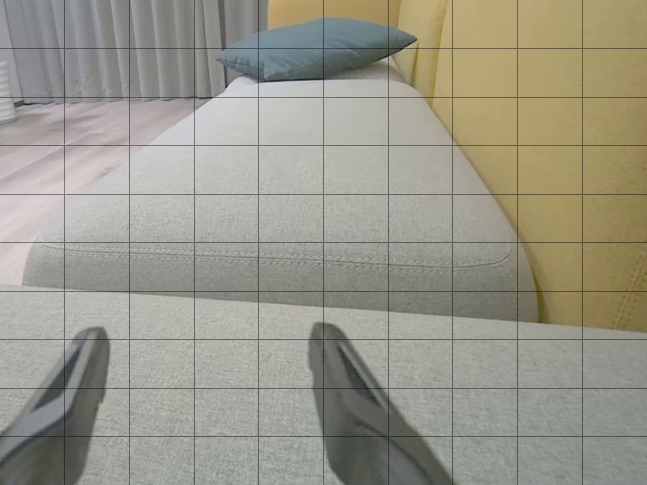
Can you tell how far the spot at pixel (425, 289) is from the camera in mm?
492mm
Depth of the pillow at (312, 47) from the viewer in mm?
1537mm
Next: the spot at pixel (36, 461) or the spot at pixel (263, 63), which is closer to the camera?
The spot at pixel (36, 461)
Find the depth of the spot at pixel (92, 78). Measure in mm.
3605mm
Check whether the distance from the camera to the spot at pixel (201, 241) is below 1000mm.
Yes
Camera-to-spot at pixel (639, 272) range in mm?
444mm
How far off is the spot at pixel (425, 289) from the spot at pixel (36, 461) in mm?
449mm
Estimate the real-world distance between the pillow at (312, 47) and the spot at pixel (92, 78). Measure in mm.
2752mm
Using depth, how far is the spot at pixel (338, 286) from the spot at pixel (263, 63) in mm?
1176mm
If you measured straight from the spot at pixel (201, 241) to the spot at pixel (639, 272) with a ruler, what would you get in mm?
369mm
